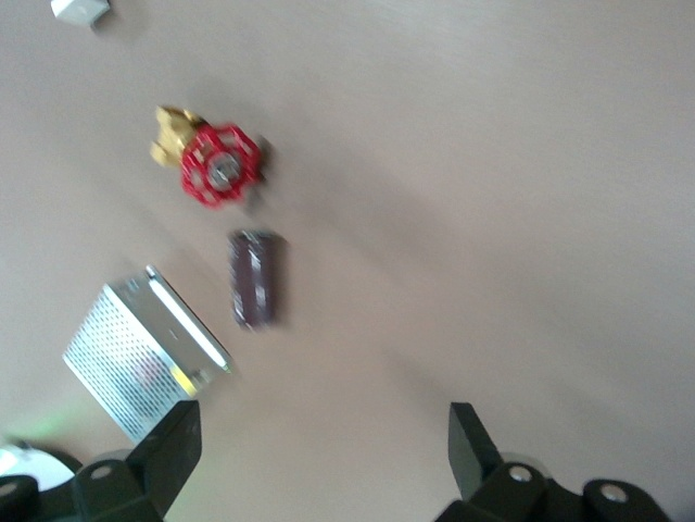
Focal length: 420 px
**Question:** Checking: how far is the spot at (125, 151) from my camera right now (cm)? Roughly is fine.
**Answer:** 31

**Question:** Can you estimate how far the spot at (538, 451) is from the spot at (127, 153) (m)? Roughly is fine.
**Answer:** 0.35

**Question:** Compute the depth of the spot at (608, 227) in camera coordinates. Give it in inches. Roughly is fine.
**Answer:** 8

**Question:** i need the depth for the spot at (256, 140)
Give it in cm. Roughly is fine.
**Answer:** 27

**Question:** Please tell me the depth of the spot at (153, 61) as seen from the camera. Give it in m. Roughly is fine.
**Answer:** 0.28

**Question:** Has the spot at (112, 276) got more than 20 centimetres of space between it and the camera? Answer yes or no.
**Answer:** Yes.

